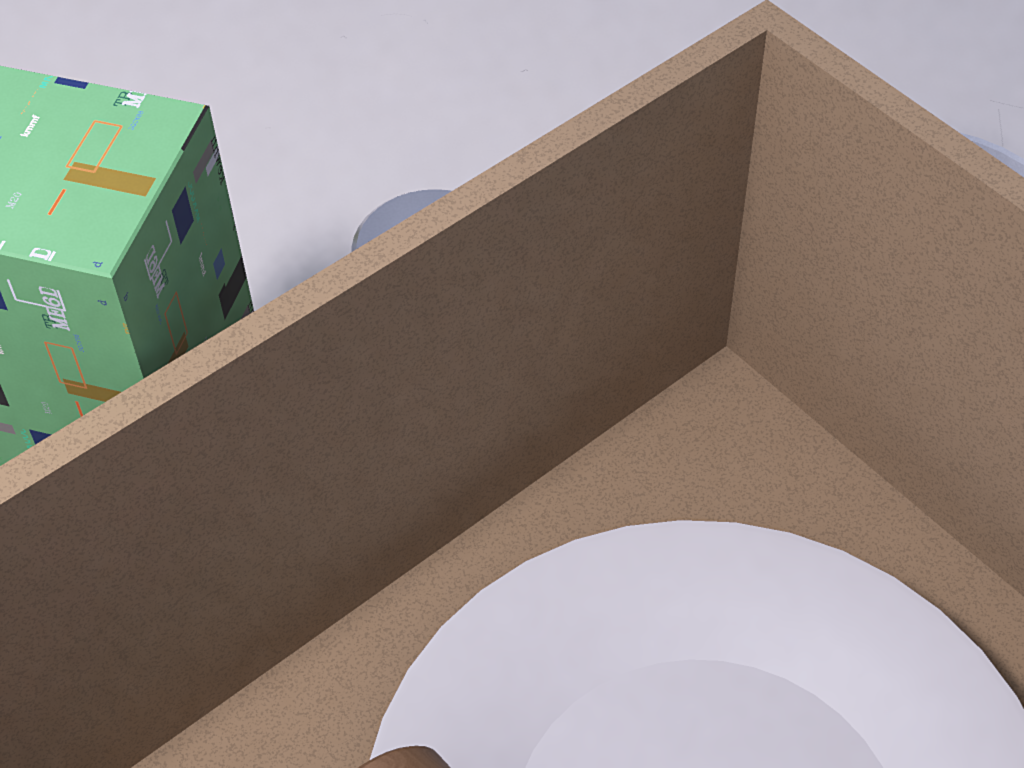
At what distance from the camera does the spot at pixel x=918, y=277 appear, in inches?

Roughly 22.4 inches

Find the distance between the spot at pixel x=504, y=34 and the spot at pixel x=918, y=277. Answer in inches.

Roughly 12.4 inches

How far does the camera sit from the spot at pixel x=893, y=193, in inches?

Roughly 21.9 inches

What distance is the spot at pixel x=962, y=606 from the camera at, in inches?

Roughly 24.4 inches

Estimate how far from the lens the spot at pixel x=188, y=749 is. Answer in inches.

Roughly 23.3 inches

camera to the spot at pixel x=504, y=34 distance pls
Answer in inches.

Roughly 32.2 inches

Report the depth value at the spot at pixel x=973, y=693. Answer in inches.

Roughly 22.8 inches

